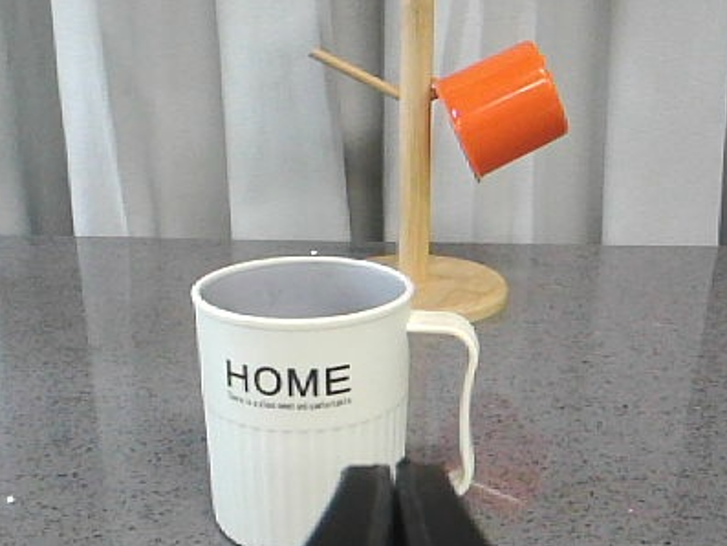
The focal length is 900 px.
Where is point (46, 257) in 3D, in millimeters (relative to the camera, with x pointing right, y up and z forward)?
(-250, 12, 726)

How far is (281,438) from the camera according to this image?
315 millimetres

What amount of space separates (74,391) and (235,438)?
193 millimetres

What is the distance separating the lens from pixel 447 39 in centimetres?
70.2

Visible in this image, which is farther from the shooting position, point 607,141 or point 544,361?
point 607,141

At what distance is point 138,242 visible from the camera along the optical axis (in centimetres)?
76.6

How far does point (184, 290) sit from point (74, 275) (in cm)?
9.5

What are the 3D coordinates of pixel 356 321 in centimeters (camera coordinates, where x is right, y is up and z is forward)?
(-0.2, -1.7, 30.8)

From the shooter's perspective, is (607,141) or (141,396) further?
(607,141)

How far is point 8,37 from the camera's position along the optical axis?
30.47 inches

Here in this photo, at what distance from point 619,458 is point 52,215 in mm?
583

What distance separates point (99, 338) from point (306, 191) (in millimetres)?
264

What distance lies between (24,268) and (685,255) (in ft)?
1.682

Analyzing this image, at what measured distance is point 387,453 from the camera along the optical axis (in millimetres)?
335

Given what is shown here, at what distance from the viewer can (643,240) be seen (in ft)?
2.440

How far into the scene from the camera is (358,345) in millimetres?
310

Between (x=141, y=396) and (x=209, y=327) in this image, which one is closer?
(x=209, y=327)

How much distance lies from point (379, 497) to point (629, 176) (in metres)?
0.672

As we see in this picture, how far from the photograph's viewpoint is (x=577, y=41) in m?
0.721

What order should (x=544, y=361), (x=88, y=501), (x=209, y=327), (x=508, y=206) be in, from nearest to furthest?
1. (x=209, y=327)
2. (x=88, y=501)
3. (x=544, y=361)
4. (x=508, y=206)

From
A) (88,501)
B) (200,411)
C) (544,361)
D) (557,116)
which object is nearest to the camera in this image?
(88,501)

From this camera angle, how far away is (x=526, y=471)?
396 mm

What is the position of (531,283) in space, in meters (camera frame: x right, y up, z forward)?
(0.122, -0.007, 0.652)
